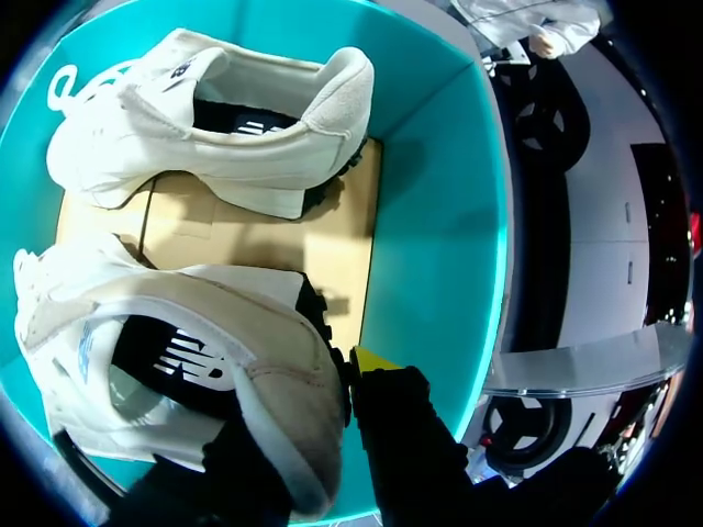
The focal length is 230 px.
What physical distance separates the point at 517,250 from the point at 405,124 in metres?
0.318

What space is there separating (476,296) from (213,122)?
0.665 feet

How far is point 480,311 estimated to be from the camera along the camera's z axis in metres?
0.097

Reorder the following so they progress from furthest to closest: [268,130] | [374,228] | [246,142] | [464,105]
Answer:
[374,228]
[268,130]
[464,105]
[246,142]

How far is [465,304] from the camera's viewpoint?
10.7cm

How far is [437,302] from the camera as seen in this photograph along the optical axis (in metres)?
0.128

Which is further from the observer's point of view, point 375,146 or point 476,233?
point 375,146

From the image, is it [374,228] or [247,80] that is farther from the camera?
[374,228]

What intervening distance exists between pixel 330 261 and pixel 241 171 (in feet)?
0.367

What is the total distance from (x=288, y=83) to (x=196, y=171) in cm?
8.1

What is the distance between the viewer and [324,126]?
0.092 metres

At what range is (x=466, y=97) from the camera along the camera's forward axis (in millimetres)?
110

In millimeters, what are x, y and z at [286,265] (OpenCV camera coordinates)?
(-48, 2, 190)

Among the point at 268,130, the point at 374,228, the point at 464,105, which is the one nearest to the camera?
the point at 464,105

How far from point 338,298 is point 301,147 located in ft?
0.447

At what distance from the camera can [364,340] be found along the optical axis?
0.662ft

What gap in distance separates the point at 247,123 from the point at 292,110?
0.035m

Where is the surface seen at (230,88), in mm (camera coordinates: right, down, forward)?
(-82, -125, 117)

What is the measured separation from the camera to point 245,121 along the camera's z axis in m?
0.135

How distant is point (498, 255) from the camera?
93 mm

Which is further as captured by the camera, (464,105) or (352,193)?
(352,193)

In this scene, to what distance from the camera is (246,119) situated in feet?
0.444

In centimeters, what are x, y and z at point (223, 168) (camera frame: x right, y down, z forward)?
(-6.6, -5.2, 10.8)
